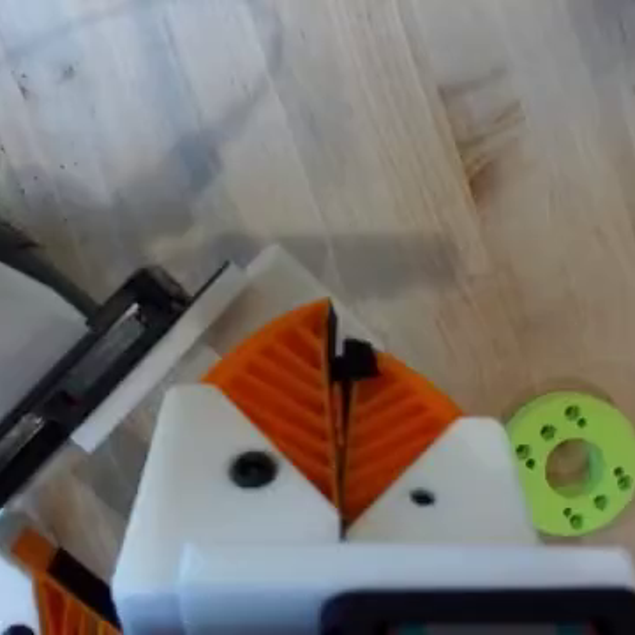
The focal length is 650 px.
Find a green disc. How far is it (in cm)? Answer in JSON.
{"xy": [565, 417], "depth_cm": 39.0}
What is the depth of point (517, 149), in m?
0.392
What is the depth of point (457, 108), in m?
0.386
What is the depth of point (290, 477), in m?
0.119
